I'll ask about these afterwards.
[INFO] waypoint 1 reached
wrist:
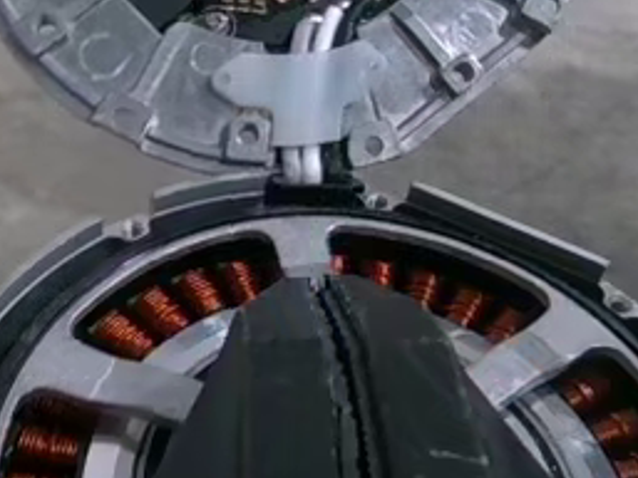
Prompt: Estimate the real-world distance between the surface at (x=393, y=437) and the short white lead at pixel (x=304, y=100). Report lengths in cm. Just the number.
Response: 7.3

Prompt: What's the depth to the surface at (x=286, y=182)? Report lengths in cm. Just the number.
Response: 13.1

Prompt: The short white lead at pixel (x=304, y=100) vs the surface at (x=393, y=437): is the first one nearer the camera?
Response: No.

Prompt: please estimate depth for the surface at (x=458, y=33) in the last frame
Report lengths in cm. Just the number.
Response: 14.1

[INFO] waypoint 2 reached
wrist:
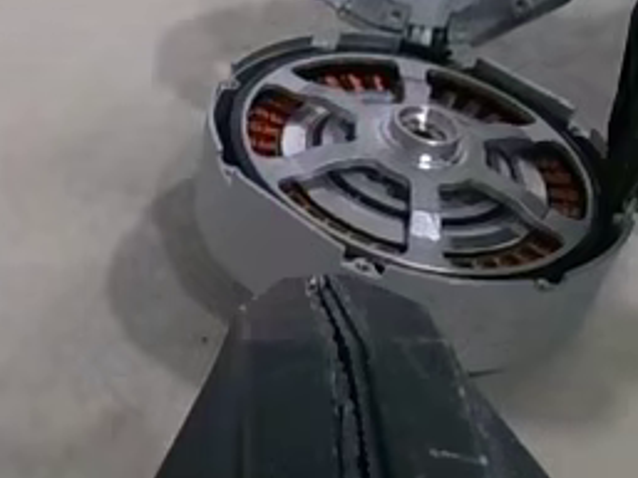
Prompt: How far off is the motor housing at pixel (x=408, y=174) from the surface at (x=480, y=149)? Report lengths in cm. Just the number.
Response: 2.0

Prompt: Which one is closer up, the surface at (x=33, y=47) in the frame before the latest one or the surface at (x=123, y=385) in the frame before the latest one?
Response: surface at (x=123, y=385) in the frame before the latest one

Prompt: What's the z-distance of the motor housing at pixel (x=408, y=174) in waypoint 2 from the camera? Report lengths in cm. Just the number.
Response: 20.7

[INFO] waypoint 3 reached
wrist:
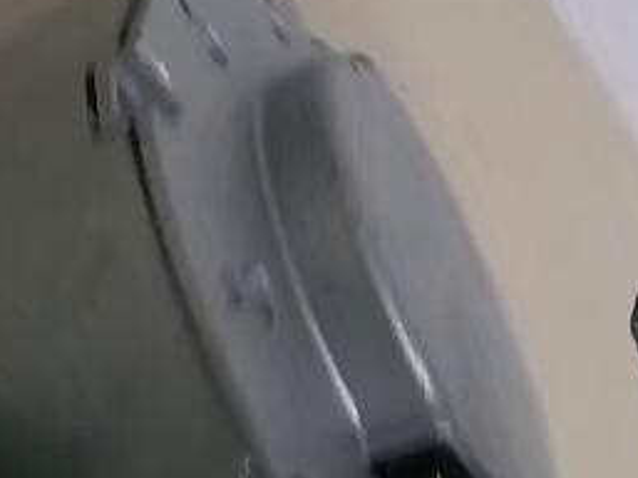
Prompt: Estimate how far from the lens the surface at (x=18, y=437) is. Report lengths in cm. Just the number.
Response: 7.4

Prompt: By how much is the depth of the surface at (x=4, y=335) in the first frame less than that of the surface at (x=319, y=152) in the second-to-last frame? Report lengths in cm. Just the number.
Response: 9.5

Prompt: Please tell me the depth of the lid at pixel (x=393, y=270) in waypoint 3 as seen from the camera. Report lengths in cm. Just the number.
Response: 8.1

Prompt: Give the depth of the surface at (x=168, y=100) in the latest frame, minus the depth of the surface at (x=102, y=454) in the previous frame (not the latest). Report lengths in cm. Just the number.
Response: -11.1

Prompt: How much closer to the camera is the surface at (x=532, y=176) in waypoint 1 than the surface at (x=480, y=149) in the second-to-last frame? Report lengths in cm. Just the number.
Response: 3.4

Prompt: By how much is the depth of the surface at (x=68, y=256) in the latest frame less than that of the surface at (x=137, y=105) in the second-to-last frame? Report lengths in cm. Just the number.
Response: 20.4

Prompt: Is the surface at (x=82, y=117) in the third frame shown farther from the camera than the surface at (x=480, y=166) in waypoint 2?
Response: No.

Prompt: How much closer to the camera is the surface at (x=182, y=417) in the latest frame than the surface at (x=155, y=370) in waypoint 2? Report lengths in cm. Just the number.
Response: 13.8

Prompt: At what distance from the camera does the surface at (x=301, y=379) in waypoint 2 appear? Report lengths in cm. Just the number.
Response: 7.4

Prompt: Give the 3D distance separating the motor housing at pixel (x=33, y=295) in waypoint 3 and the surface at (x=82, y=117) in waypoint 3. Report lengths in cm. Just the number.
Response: 1.5

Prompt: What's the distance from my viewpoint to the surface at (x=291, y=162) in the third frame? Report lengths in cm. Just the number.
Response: 8.5

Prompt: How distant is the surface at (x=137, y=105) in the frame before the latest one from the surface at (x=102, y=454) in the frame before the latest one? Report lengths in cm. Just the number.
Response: 11.9

